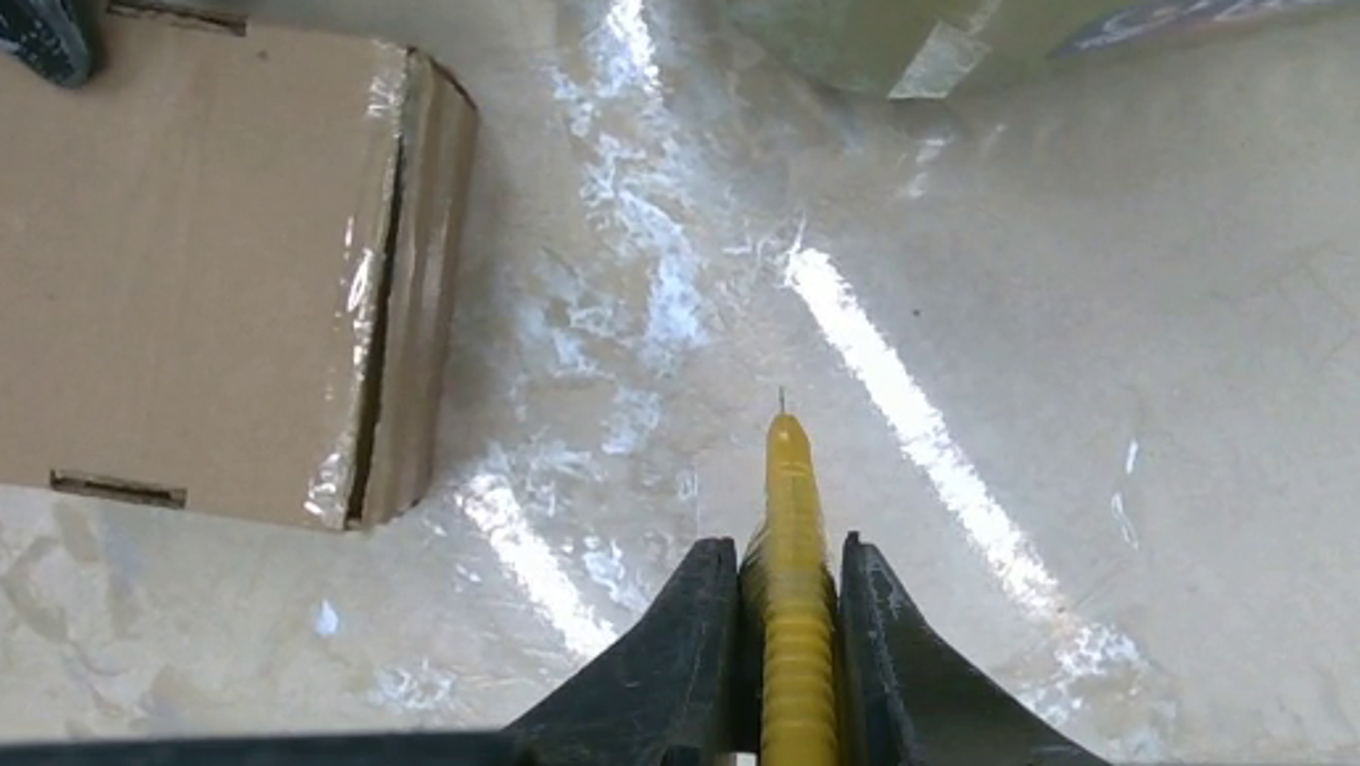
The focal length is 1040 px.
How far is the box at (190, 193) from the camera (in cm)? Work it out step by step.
Real size ≈ 10.9 cm
Edges: (150, 503), (214, 15)
Size in pixels = √((214 - 150)² + (503 - 15)²) = 492 px
Distance from the camera = focal length × real size / size in pixels = 1040 × 10.9 / 492 = 23.0 cm
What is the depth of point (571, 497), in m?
0.296
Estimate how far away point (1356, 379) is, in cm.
30.5
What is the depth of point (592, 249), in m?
0.291
